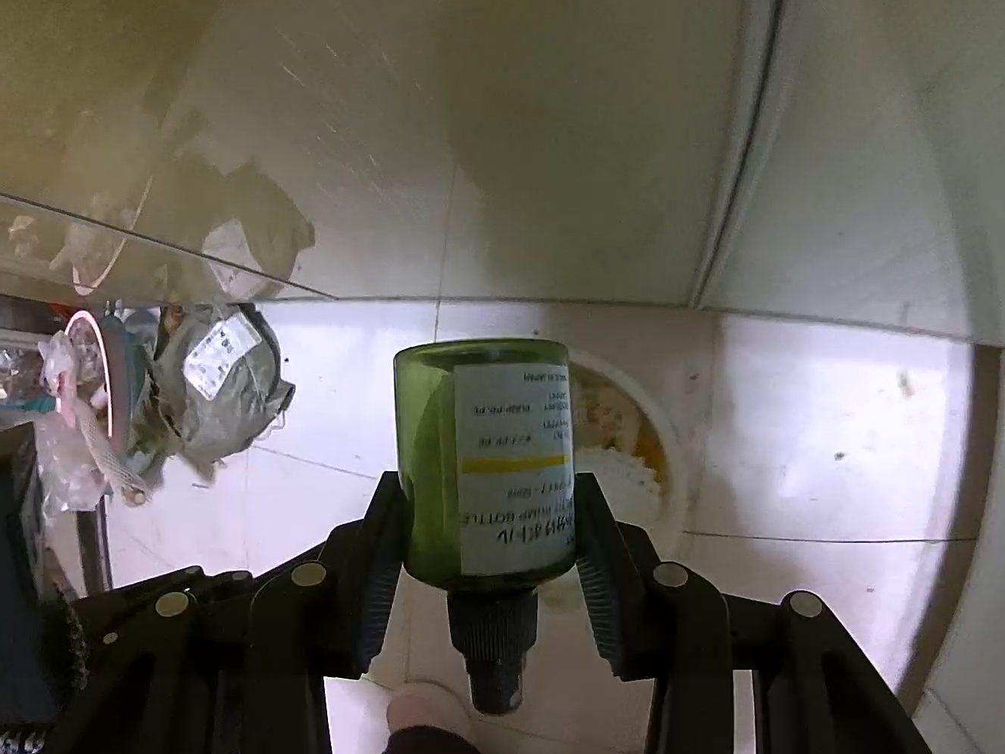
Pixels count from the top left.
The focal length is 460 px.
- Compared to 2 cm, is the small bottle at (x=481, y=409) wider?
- yep
